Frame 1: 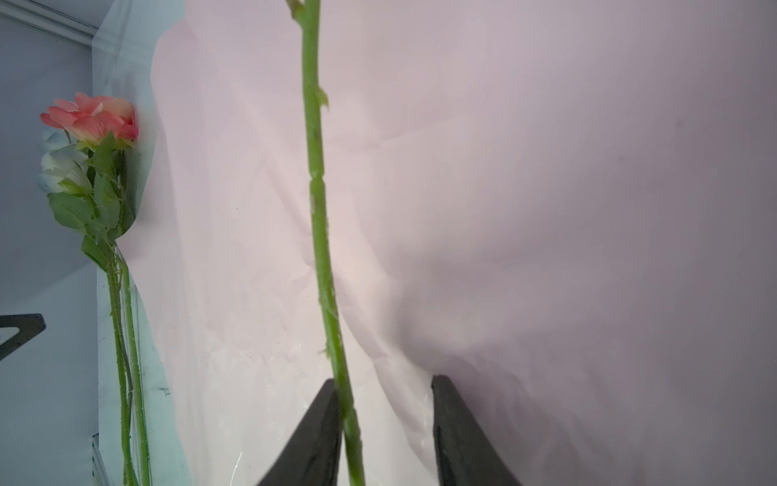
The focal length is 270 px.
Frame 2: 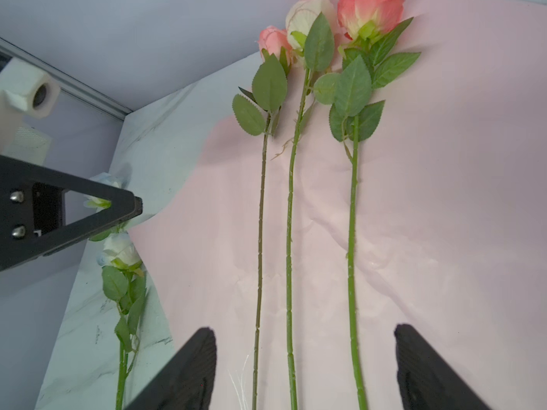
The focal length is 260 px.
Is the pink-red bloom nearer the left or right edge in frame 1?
left
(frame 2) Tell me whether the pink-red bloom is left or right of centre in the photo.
right
